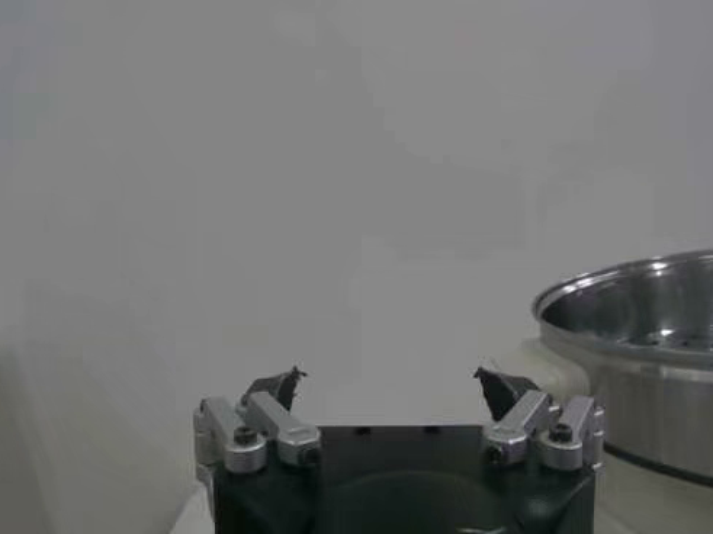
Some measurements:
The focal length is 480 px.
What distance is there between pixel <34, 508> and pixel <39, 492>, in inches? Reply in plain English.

Pixel <34, 508> and pixel <39, 492> sit about 1.0 inches from each other.

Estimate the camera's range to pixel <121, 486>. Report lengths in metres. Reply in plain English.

Looking through the camera, pixel <121, 486> is about 0.670 metres away.

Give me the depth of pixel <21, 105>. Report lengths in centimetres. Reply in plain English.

The distance from the camera to pixel <21, 105> is 59.1 centimetres.

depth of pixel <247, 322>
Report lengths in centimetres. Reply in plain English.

Relative to the camera, pixel <247, 322> sits at a depth of 64.1 centimetres.

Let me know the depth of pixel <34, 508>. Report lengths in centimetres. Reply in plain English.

The distance from the camera to pixel <34, 508> is 67.1 centimetres.

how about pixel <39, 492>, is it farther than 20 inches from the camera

Yes.

